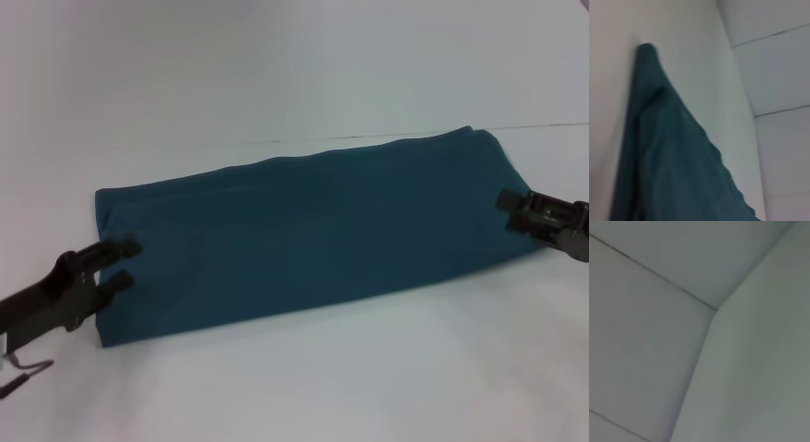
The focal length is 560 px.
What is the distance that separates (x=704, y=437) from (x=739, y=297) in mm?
390

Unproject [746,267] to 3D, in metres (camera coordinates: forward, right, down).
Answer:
(1.227, 0.101, -0.138)

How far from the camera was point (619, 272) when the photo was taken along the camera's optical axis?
1.241m

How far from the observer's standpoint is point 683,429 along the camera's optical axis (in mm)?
1060

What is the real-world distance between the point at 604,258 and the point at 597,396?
0.316 meters

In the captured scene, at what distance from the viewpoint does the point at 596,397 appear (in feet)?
3.581

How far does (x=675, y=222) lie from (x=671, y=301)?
0.192 m

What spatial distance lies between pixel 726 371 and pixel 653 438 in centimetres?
22.0

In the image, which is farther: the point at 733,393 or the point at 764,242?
the point at 764,242

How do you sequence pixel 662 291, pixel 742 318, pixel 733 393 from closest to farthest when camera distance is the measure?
1. pixel 733 393
2. pixel 742 318
3. pixel 662 291

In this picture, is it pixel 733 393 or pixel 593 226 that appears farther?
pixel 593 226

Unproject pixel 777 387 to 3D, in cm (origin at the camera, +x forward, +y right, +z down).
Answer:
(74.5, 10.4, 7.4)

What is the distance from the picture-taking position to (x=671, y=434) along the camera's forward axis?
112.7 cm

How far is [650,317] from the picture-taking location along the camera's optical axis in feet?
4.050

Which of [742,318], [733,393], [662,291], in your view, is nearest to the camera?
[733,393]

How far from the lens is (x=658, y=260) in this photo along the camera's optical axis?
4.118ft

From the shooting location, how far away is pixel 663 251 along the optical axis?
1.233 meters

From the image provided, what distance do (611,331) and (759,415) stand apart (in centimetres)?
50.8

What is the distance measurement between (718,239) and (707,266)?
0.265 ft

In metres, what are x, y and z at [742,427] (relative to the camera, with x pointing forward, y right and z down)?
(0.788, 0.060, 0.135)

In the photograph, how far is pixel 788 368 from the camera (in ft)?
2.437

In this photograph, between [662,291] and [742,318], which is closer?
[742,318]

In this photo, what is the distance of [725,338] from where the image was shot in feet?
3.703
